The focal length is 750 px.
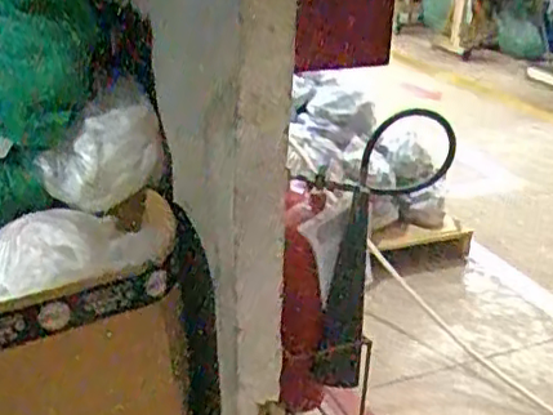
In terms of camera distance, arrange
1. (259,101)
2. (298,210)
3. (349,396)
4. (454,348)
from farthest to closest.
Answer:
(454,348) > (349,396) > (298,210) > (259,101)

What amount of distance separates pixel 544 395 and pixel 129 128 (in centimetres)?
151.7

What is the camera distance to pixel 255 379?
5.017 ft

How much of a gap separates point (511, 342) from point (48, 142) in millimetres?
1593

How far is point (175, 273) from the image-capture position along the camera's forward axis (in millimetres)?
1599

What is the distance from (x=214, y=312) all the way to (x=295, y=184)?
46.8cm

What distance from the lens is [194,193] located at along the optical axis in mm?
1622

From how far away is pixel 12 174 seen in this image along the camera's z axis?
5.830ft

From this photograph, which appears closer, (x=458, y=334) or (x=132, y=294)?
(x=132, y=294)

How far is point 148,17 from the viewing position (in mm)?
1797

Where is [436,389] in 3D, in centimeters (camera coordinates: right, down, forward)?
(47.8, 54.5, 223.3)

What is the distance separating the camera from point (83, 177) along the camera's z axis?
1.754 meters

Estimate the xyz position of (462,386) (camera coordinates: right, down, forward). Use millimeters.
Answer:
(558, 537, 2246)

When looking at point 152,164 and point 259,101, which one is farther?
point 152,164

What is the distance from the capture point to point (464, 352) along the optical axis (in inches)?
96.10

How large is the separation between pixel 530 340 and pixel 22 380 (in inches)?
65.12

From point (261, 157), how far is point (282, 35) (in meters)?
0.258

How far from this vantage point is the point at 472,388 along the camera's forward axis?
7.411 feet

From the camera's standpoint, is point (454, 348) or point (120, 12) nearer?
point (120, 12)

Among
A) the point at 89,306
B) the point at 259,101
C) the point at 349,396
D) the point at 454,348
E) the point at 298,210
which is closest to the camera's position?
the point at 259,101

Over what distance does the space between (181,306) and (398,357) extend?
3.999 ft

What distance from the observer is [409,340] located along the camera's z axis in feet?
8.360

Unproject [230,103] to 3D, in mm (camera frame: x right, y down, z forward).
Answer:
(-87, -196, 1408)
